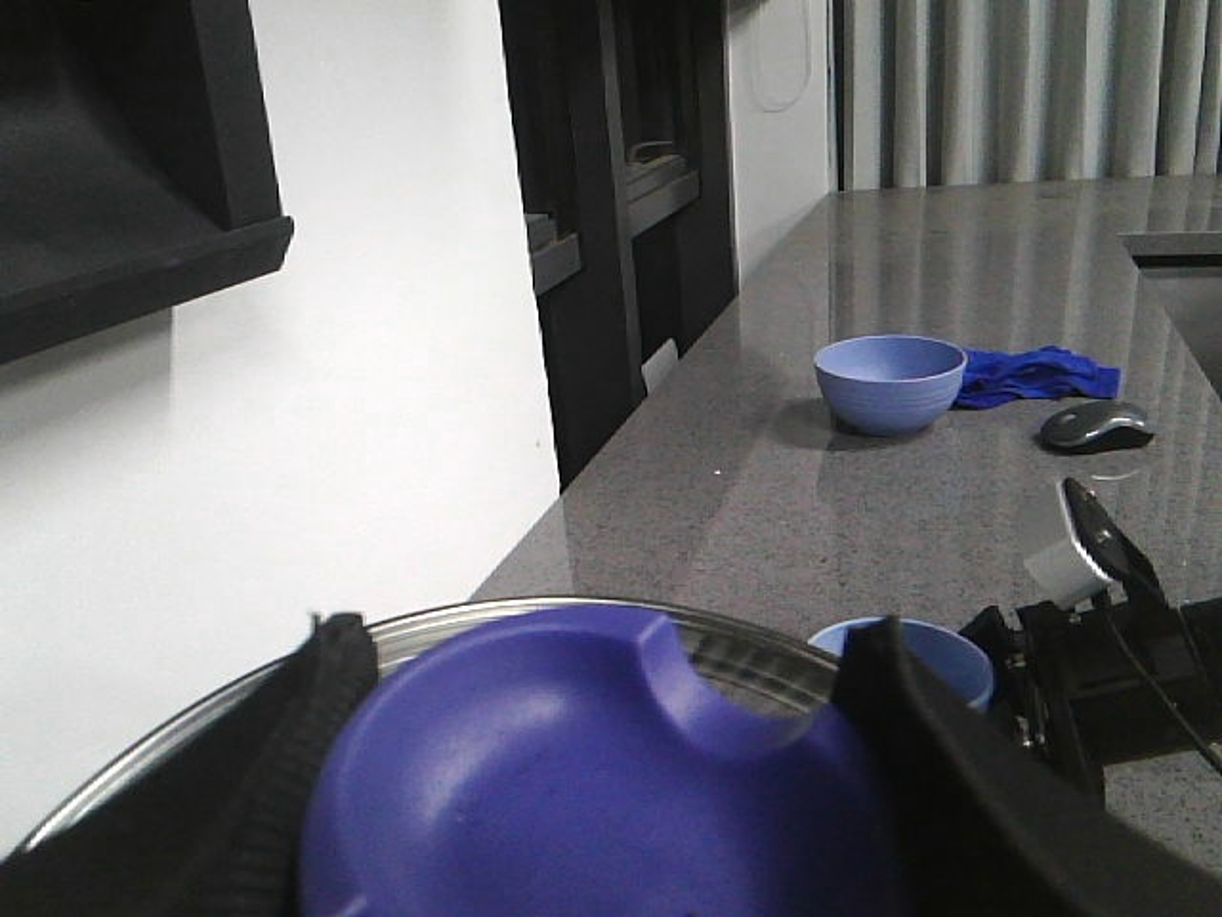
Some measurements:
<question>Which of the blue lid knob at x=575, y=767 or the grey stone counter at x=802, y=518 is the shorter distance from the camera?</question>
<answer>The blue lid knob</answer>
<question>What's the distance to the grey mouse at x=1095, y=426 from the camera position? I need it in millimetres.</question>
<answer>Approximately 847 millimetres</answer>
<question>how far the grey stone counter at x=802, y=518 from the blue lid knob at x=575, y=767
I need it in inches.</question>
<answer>Approximately 27.5 inches</answer>
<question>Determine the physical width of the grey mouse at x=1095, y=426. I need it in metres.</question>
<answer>Approximately 0.047 metres</answer>
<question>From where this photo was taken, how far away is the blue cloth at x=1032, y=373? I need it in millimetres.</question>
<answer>Approximately 991 millimetres</answer>
